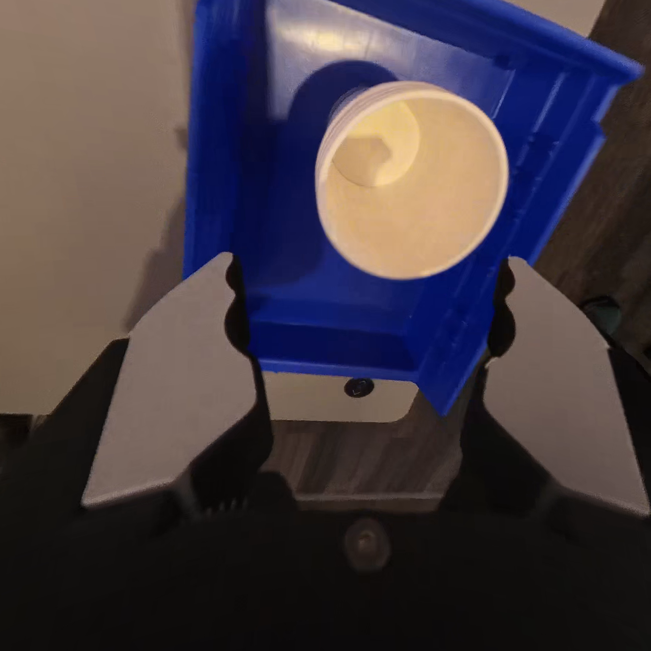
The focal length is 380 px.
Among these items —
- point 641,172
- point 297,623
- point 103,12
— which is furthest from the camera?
point 641,172

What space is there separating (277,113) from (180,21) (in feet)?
0.245

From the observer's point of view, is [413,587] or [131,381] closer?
[413,587]

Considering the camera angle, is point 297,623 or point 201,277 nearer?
point 297,623

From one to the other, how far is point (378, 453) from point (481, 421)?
1.897 metres

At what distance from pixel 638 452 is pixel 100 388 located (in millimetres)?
99

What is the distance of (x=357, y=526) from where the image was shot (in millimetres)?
55

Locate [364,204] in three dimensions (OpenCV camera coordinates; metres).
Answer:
(0.026, -0.078, 0.232)

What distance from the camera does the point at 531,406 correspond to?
0.070 m

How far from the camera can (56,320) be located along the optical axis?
362 mm

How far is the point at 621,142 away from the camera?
3.214 ft

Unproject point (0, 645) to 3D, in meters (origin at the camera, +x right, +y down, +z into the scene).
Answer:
(-0.036, 0.035, 0.053)

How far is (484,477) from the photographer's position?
0.073 m

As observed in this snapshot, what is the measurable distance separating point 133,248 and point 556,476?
336 mm

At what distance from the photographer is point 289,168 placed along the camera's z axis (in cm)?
28.3

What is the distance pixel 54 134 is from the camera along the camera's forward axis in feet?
0.867

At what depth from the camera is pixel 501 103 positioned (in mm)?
255
